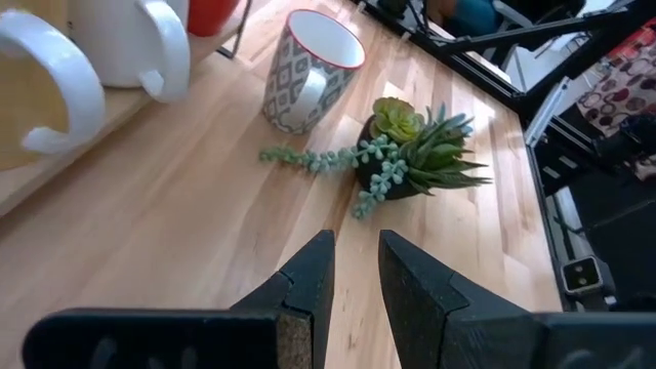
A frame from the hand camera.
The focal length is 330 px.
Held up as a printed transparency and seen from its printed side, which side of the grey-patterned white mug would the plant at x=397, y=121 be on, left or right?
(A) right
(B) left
A

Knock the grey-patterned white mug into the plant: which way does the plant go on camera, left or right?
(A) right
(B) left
A

